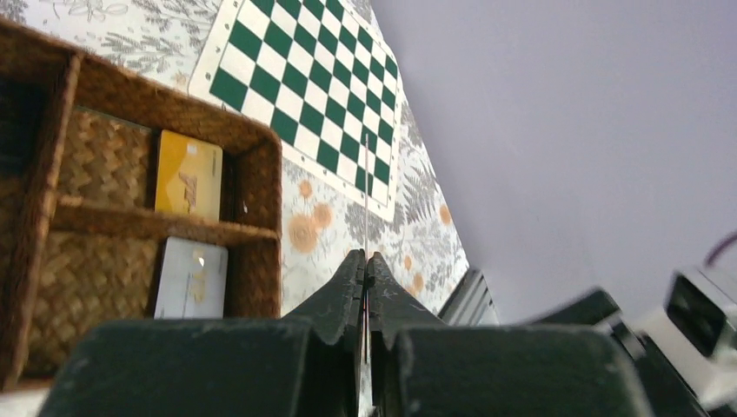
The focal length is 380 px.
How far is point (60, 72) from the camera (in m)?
0.24
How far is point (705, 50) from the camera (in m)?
0.49
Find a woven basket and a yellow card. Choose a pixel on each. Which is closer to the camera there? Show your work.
Woven basket: at (85, 232), depth ≈ 26.5 cm
Yellow card: at (190, 158), depth ≈ 32.4 cm
Comparison: 26.5 < 32.4
Closer: woven basket
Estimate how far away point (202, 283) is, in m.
0.31
